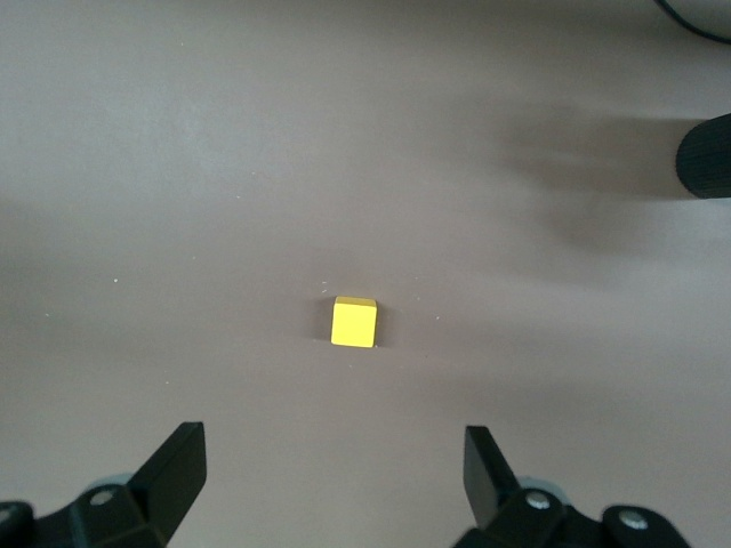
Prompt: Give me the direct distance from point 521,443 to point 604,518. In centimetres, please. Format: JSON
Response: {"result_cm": 54.0}

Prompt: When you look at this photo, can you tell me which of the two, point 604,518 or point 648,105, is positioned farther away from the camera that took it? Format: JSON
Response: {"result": "point 648,105"}

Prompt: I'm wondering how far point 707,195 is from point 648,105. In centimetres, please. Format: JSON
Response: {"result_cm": 12.9}

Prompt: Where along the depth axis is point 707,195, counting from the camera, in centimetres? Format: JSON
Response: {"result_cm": 52.1}

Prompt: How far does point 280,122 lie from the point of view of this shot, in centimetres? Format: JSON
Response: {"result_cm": 53.2}

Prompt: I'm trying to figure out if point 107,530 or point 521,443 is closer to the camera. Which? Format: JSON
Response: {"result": "point 107,530"}

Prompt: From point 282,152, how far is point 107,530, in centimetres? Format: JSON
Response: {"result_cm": 48.9}

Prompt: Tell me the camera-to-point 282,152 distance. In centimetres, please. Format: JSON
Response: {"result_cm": 53.6}

